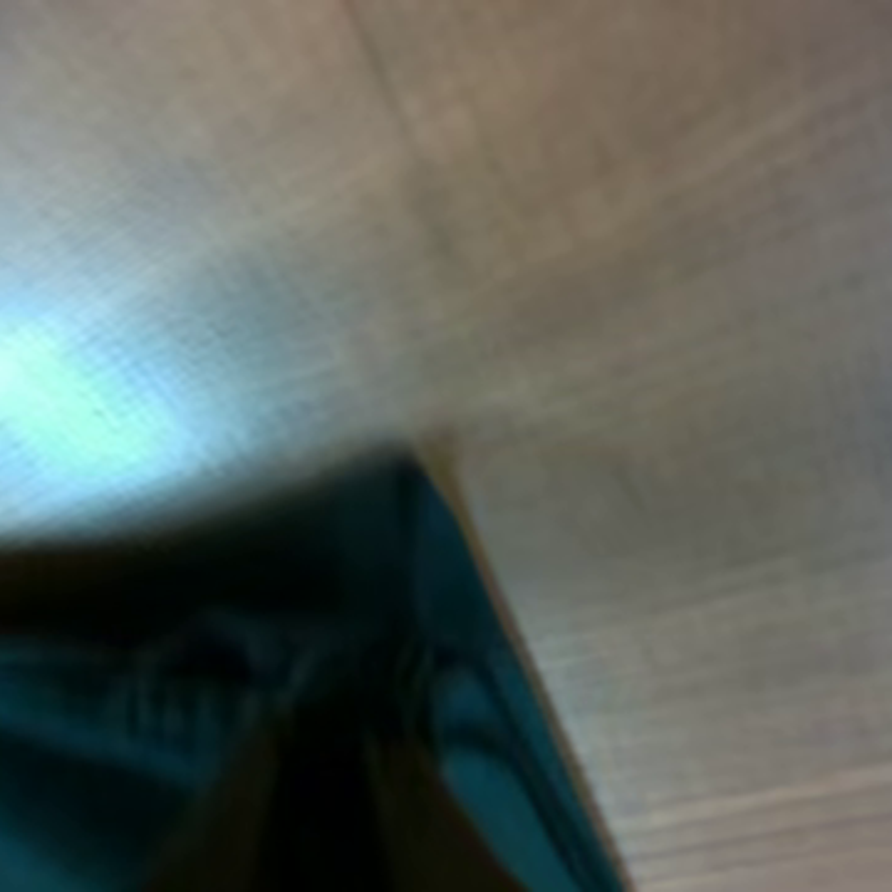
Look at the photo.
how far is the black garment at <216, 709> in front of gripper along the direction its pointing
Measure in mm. Looking down the gripper's axis, the fingertips are behind the black garment at <216, 709> by 87 mm.
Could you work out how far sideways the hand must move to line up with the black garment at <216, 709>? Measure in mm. The lateral shift required before the jaws line up with the black garment at <216, 709> is 29 mm left.
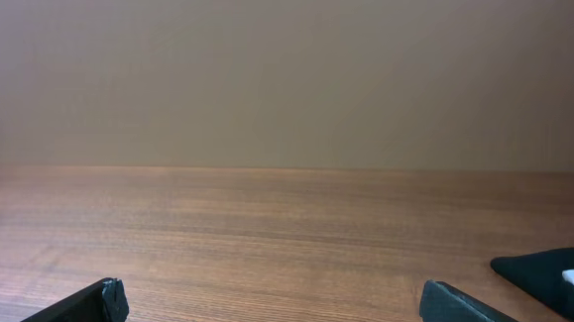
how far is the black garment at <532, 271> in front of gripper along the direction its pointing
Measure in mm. Looking down the gripper's axis, the fingertips are behind the black garment at <532, 271> by 186 mm.
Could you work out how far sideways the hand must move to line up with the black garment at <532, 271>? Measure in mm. The lateral shift required before the jaws line up with the black garment at <532, 271> is 263 mm right.
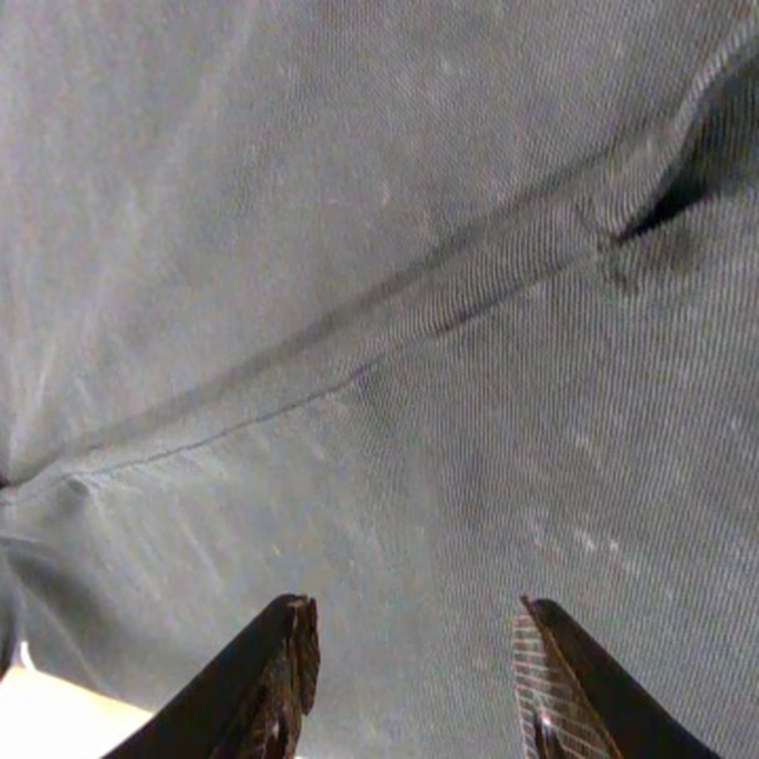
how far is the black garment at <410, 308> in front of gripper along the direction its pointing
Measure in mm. Looking down the gripper's axis, the fingertips are behind the black garment at <410, 308> by 70 mm.
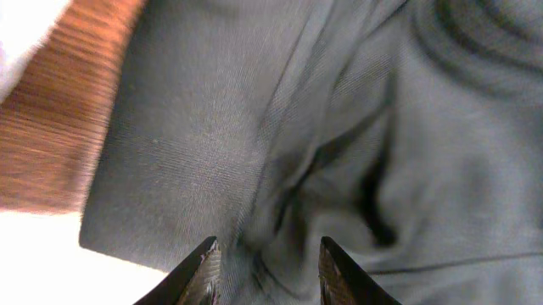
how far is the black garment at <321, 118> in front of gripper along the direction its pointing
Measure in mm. Looking down the gripper's axis, the fingertips are behind the black garment at <321, 118> by 60 mm.
